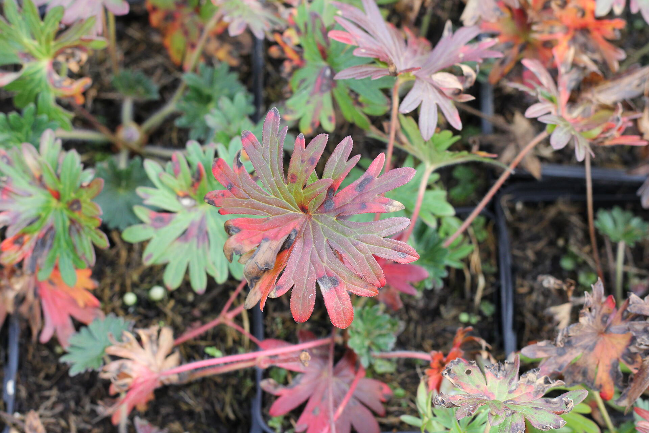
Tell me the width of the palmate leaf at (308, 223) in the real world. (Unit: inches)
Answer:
approx. 2.2 inches
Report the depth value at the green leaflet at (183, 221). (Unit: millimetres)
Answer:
approx. 211 millimetres
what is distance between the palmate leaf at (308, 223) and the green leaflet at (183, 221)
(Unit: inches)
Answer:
approx. 2.4 inches
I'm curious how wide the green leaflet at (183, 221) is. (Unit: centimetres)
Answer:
approx. 4.8 centimetres
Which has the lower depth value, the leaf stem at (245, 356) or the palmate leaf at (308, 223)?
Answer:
the palmate leaf
